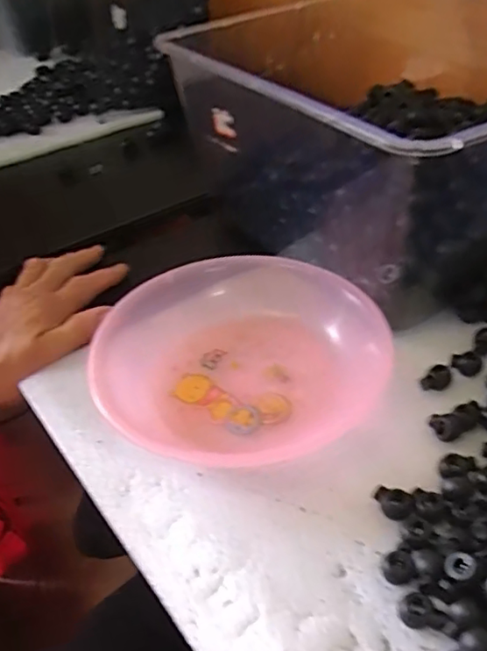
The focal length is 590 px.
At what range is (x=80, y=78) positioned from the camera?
0.814 meters

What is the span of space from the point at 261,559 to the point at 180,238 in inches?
13.94

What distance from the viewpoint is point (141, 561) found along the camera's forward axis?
12.70 inches

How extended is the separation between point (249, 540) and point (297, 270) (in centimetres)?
21.1

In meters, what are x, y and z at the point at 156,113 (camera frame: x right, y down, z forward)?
(-0.107, -0.254, 0.772)

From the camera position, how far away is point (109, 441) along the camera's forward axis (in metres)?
0.376

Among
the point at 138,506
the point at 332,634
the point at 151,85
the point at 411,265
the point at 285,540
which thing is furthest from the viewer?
the point at 151,85

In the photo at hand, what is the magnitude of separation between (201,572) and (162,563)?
0.025 metres

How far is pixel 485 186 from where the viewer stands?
43.5 centimetres

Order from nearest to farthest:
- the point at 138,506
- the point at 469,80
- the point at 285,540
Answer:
1. the point at 285,540
2. the point at 138,506
3. the point at 469,80

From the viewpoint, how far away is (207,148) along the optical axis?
0.718 m

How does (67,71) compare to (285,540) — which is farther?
(67,71)

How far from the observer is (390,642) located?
0.882 feet

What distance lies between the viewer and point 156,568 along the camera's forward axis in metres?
0.317

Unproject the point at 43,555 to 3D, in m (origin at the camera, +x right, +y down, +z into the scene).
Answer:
(-0.420, 0.482, 1.178)

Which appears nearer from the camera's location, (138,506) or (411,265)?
(138,506)

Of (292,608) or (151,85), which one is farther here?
(151,85)

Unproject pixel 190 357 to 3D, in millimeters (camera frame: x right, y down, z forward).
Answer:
(-38, 25, 428)

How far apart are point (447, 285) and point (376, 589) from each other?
23.2 cm

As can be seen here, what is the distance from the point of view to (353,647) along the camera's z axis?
26.8cm

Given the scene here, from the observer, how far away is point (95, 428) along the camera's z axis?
389mm

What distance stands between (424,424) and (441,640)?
5.37 inches

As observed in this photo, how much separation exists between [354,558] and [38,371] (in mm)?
262
